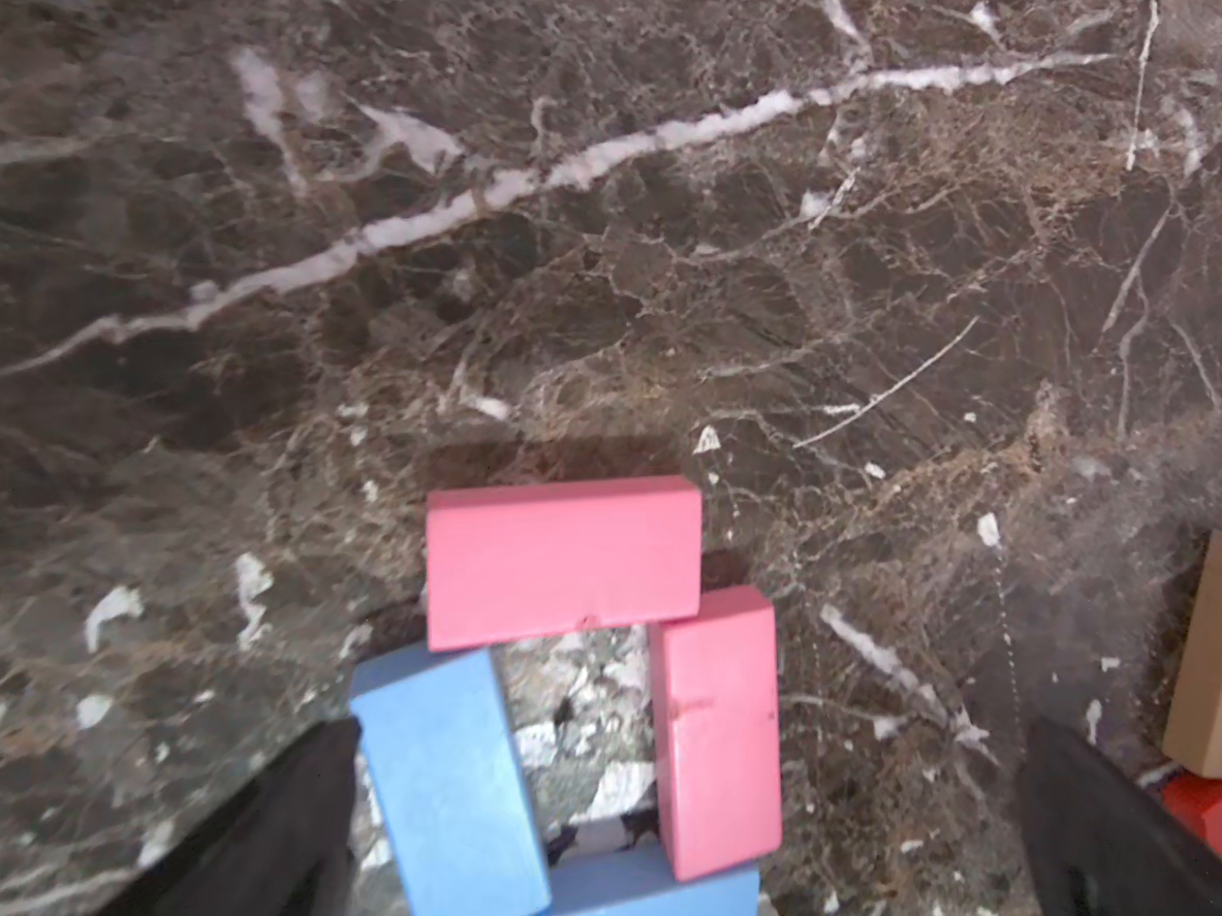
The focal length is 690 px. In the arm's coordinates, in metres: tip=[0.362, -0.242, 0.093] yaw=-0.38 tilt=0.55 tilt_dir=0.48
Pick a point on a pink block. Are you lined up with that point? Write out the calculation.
Pink block: pixel (551, 559)
Where the gripper would land: (588, 599)
Offset right in the image ≈ -0.008 m
Offset up in the image ≈ 0.009 m
Image right, in the arm's axes = (cos(yaw), sin(yaw)) = (cos(-0.38), sin(-0.38)) = (0.929, -0.371)
Image up, in the arm's axes = (-sin(yaw), cos(yaw)) = (0.371, 0.929)
Move = offset right × image right + offset up × image up = -0.008 × (0.929, -0.371) + 0.009 × (0.371, 0.929) = (-0.004, 0.011) m
Goal = tip + move = (0.362, -0.242) + (-0.004, 0.011) = (0.358, -0.231) m
Distance to move = √((-0.004)² + 0.011²) = 0.012 m
Lined up (within 0.02 m)? 0.012 < 0.02, so yes
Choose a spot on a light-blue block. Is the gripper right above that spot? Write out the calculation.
Light-blue block: pixel (427, 700)
Where the gripper would land: (588, 599)
Offset right in the image ≈ -0.033 m
Offset up in the image ≈ -0.017 m
Image right, in the arm's axes = (cos(yaw), sin(yaw)) = (cos(-0.38), sin(-0.38)) = (0.929, -0.371)
Image up, in the arm's axes = (-sin(yaw), cos(yaw)) = (0.371, 0.929)
Move = offset right × image right + offset up × image up = -0.033 × (0.929, -0.371) + (-0.017) × (0.371, 0.929) = (-0.037, -0.004) m
Goal = tip + move = (0.362, -0.242) + (-0.037, -0.004) = (0.325, -0.246) m
Distance to move = √((-0.037)² + (-0.004)²) = 0.037 m
Lined up (within 0.02 m)? 0.037 ≥ 0.02, so no
